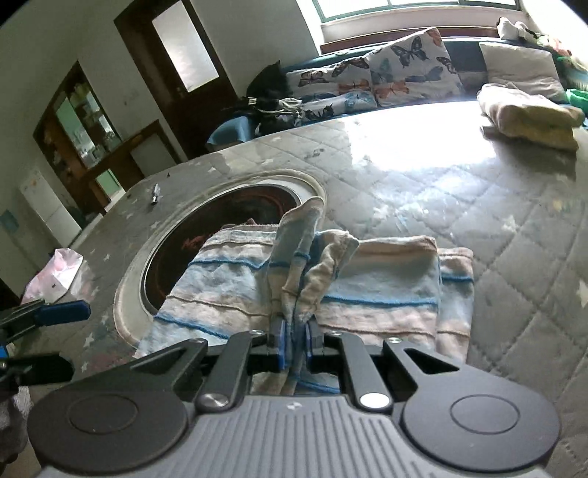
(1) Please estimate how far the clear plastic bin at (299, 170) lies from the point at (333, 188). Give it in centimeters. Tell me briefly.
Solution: This image doesn't seem to have a clear plastic bin in it.
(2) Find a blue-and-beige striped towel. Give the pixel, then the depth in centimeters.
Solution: (331, 279), 14.6 centimetres
